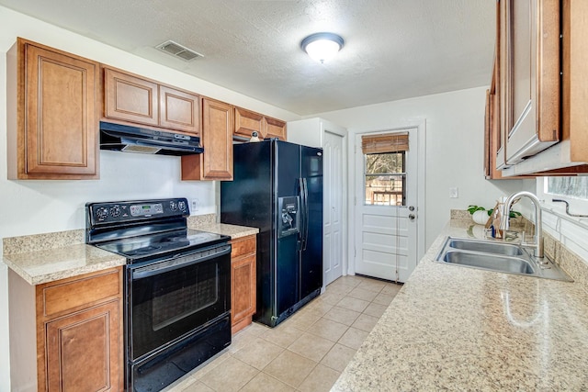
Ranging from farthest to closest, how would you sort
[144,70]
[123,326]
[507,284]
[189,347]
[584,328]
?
[144,70] → [189,347] → [123,326] → [507,284] → [584,328]

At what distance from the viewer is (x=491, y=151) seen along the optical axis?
2.12 m

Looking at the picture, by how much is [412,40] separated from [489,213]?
1916 millimetres

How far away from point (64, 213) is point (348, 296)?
2.84 meters

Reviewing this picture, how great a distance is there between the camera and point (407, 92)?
339cm

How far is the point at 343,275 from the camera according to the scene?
4133 mm

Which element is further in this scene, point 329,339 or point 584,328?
point 329,339

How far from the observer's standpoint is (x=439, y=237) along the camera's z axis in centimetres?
242

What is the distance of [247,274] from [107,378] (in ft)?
4.05

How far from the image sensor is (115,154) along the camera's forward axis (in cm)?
228

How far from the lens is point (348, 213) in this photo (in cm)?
418

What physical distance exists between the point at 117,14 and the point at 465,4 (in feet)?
7.04

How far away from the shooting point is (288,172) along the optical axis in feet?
9.26

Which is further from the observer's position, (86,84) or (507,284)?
(86,84)

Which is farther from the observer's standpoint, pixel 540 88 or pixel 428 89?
pixel 428 89

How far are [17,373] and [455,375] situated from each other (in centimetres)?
233

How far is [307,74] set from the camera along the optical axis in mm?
2842

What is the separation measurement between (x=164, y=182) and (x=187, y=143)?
1.62 feet

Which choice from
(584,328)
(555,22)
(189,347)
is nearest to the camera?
(555,22)

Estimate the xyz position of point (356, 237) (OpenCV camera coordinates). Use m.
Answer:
(0.90, 0.59, 4.16)

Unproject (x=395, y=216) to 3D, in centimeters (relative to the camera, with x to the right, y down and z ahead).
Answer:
(133, 27, 384)

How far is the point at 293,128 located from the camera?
3.66 metres

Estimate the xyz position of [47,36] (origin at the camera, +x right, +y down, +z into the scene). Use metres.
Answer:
(-1.64, -1.07, 1.95)
